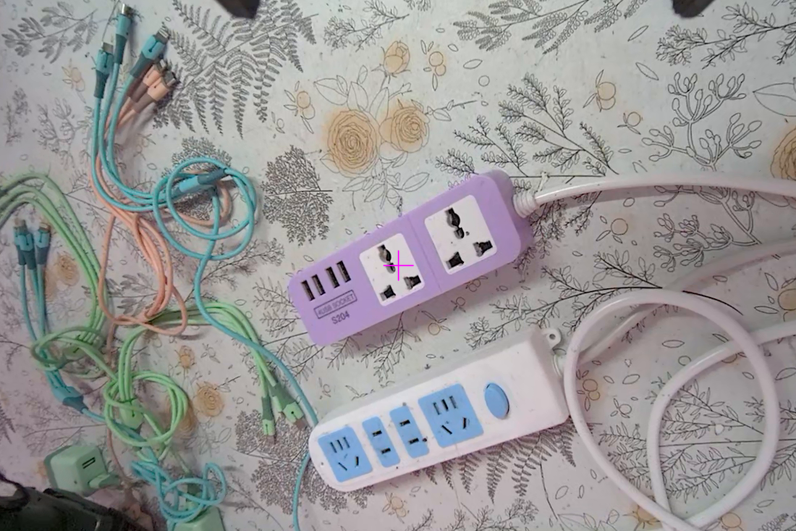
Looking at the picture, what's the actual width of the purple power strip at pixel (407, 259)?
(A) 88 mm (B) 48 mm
(B)
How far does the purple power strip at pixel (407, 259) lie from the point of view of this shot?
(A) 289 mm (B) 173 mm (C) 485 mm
(A)
